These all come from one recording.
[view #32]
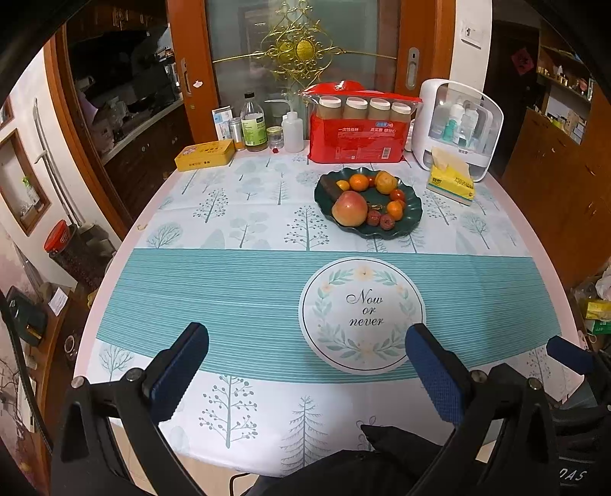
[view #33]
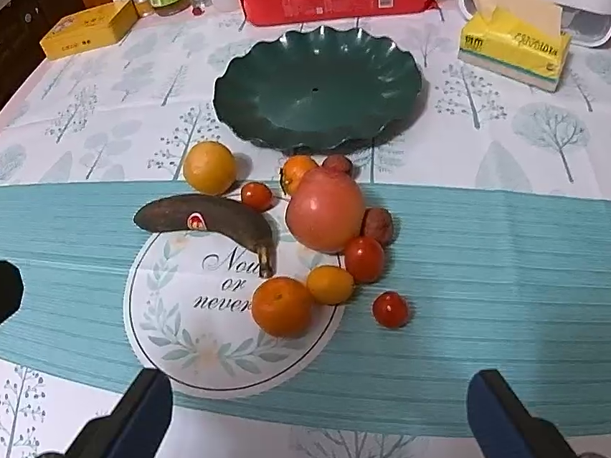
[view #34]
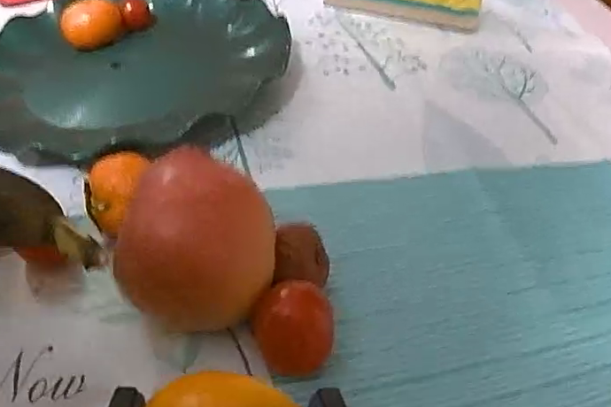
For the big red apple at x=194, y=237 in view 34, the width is 61 mm.
